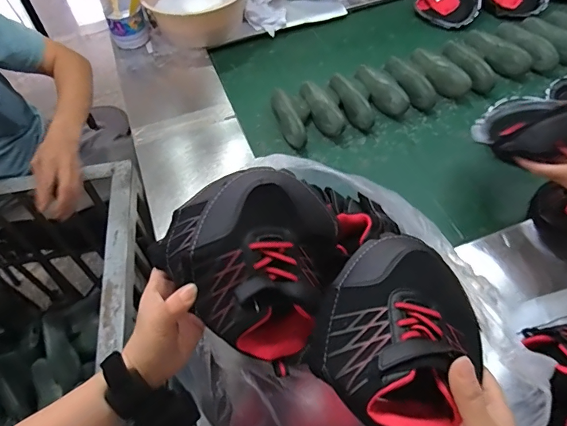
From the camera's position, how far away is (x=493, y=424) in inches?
13.37

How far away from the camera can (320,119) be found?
0.963 meters

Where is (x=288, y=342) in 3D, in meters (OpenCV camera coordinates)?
(0.004, 0.116, 0.391)

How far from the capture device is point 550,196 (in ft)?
2.711

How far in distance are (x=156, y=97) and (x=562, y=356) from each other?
3.234 ft

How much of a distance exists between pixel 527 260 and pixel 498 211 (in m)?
0.113

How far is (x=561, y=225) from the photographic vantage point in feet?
2.645

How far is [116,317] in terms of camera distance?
635 millimetres

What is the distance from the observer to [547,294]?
2.408 feet

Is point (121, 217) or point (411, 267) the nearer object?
point (411, 267)

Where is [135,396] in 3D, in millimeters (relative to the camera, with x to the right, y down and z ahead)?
(-142, 174, 409)

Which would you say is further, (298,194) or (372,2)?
(372,2)

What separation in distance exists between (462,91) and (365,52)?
0.285 meters

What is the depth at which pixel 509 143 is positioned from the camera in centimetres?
72.4

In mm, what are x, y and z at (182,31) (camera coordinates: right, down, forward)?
(-284, -509, 1147)

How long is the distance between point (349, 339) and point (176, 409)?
201mm

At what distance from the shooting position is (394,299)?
1.246 ft

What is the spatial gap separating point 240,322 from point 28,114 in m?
0.848

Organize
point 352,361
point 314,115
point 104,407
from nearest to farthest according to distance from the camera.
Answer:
point 352,361
point 104,407
point 314,115

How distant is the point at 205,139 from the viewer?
96.4cm

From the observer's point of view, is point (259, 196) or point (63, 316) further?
point (63, 316)

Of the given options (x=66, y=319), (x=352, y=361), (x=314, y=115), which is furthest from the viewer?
(x=66, y=319)

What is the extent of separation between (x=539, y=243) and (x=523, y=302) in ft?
0.421
